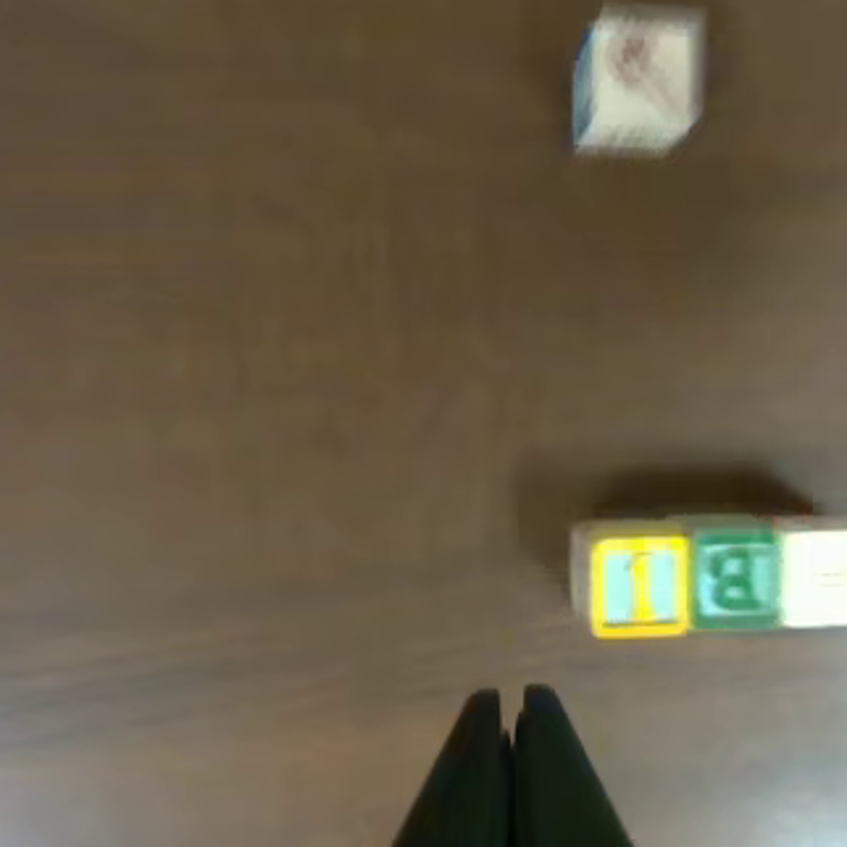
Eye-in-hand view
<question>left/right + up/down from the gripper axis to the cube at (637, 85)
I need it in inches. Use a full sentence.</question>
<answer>To line the gripper up with the cube at (637, 85) in its own frame, it should move 1.3 in right and 2.1 in up.</answer>
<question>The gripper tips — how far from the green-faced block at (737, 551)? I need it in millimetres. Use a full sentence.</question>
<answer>The straight-line distance between the gripper tips and the green-faced block at (737, 551) is 175 mm.</answer>
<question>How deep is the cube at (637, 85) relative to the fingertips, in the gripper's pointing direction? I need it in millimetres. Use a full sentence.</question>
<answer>Counting only the direction the gripper points, the cube at (637, 85) is ahead of the jaw tips by 191 mm.</answer>
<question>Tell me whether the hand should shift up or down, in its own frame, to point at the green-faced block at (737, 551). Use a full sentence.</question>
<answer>To aim directly at the green-faced block at (737, 551), the end effector must shift, in its own frame, down.</answer>
